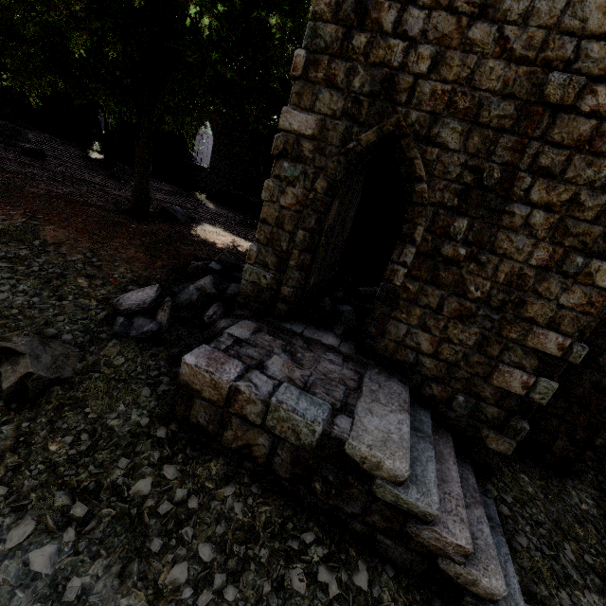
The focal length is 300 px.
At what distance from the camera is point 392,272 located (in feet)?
18.1

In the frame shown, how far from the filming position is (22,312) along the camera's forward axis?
568cm

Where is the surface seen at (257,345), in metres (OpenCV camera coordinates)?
(-0.83, 0.76, 5.46)

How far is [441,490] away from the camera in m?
4.47

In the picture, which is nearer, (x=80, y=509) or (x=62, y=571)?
(x=62, y=571)

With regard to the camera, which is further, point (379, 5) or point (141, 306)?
point (141, 306)

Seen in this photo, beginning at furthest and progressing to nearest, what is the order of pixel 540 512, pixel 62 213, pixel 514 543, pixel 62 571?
pixel 62 213
pixel 540 512
pixel 514 543
pixel 62 571

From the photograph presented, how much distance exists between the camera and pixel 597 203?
14.3ft

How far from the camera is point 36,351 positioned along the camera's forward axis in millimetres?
4832

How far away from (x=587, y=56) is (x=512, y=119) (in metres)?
1.01

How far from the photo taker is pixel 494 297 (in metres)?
5.08

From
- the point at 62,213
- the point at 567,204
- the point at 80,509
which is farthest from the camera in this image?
the point at 62,213

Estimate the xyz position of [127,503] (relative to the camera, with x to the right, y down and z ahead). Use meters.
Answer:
(-2.24, 2.55, 3.86)

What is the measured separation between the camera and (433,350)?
561 centimetres

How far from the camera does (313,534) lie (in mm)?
4148

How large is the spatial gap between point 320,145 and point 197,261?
5050 millimetres

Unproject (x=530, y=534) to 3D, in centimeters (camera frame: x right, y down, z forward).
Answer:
(385, 391, 512)

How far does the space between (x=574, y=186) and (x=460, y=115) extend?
1.93 meters

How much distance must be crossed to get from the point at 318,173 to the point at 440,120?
206cm

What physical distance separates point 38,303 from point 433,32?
27.2ft

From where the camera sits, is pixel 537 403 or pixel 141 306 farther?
pixel 141 306

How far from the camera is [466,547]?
3791 millimetres

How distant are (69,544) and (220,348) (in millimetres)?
2820
